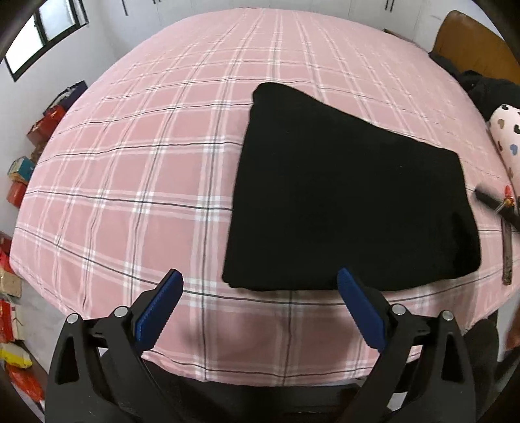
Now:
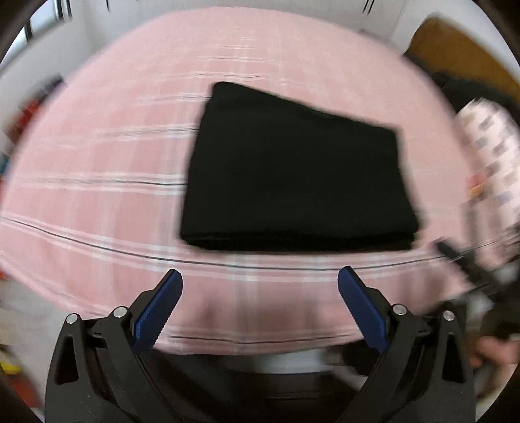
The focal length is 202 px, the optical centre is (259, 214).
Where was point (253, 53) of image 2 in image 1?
[286, 55]
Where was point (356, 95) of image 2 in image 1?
[396, 102]
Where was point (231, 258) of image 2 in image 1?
[277, 294]
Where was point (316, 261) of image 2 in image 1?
hidden
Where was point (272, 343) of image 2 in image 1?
[312, 376]
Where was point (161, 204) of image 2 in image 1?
[197, 231]
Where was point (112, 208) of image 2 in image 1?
[142, 232]
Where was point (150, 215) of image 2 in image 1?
[186, 243]
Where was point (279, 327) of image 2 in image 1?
[321, 361]
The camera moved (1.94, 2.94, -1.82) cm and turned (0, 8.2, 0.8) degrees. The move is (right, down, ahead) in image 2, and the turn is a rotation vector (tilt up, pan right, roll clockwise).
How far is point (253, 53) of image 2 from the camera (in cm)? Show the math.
Same point in image 1: (286, 55)
Lens distortion: too large to triangulate
Estimated depth: about 37.6 cm
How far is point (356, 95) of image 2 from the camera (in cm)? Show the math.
Same point in image 1: (396, 102)
Lens distortion: too large to triangulate
Estimated depth: about 34.4 cm
